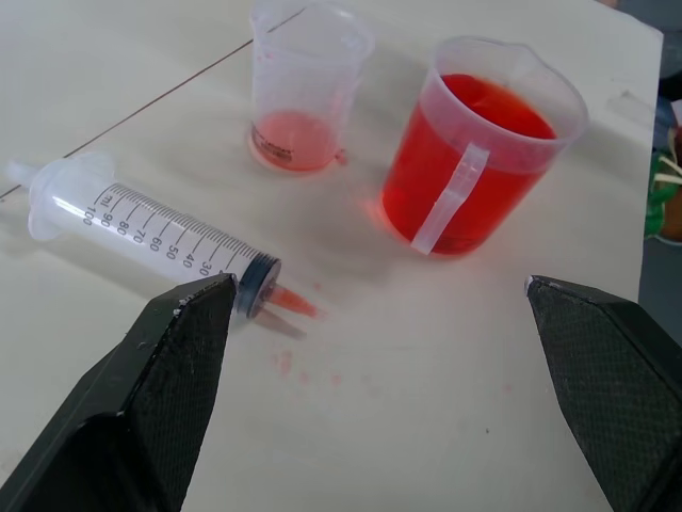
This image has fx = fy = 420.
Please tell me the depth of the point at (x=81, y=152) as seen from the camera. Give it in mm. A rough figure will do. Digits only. 263
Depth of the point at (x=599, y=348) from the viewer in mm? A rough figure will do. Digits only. 74
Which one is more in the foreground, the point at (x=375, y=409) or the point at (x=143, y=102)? point at (x=375, y=409)
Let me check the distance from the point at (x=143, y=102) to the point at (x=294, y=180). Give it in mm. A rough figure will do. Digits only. 125
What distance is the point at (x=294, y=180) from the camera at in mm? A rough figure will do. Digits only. 290
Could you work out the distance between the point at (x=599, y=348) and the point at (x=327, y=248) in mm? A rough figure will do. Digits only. 200
